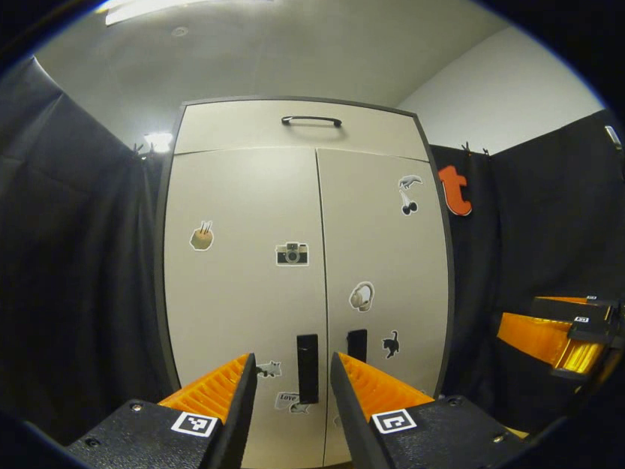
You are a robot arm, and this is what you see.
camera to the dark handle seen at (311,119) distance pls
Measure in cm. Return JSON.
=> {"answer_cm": 40.8}
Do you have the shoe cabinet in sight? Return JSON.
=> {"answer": true}
